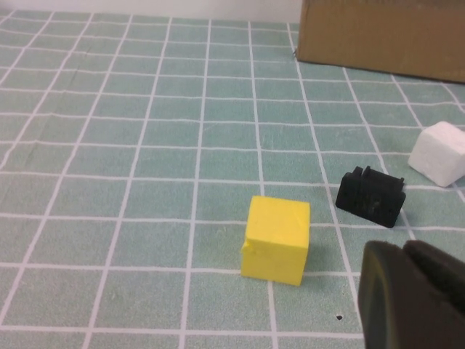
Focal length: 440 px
Looking at the picture, what's the actual width of the small black bracket? Measure in mm. Tell me briefly. Answer: 40 millimetres or so.
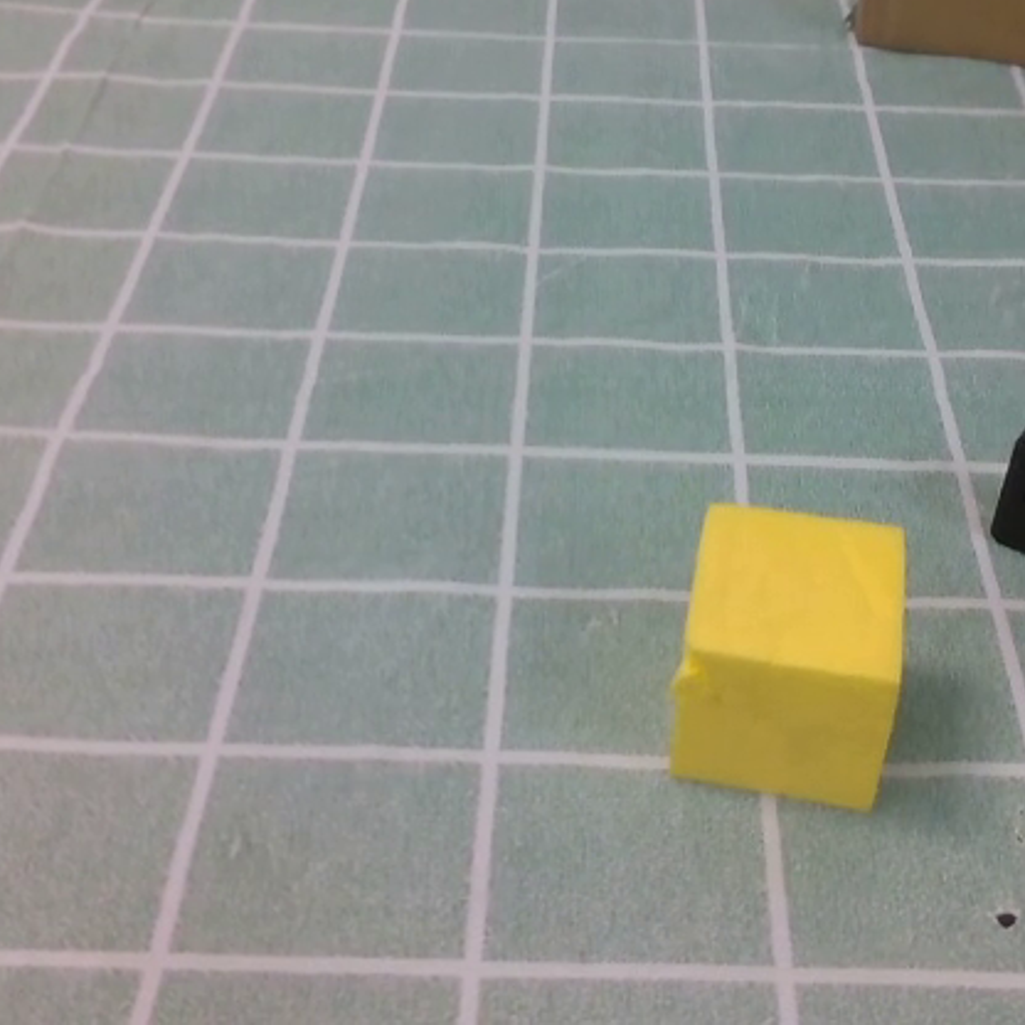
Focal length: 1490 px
Looking at the picture, what's the actual width of the yellow block? Measure in mm. Tell me briefly. Answer: 35 millimetres or so.
